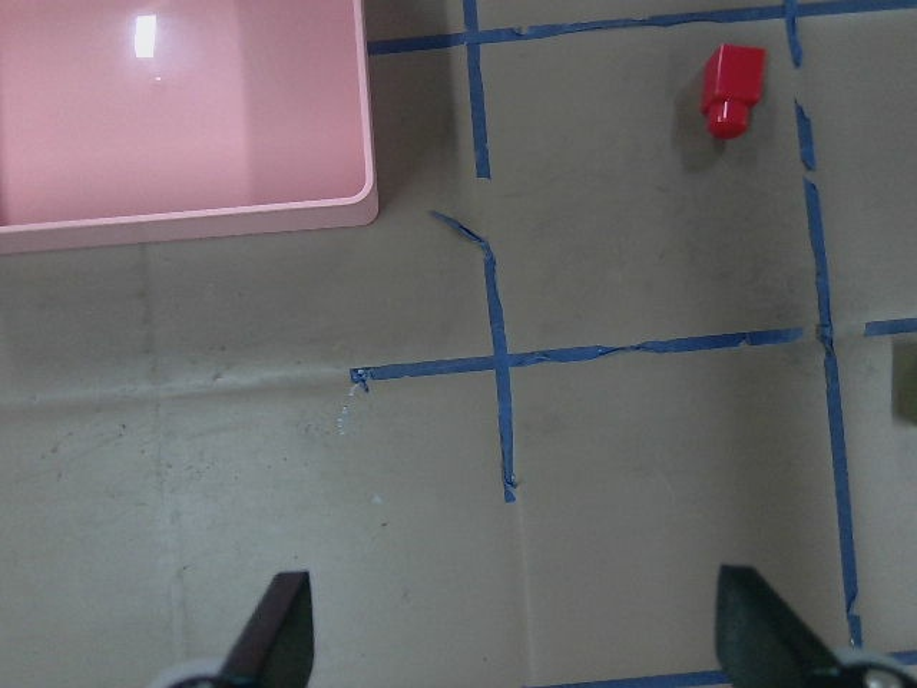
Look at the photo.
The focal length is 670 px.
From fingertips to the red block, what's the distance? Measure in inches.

16.6 inches

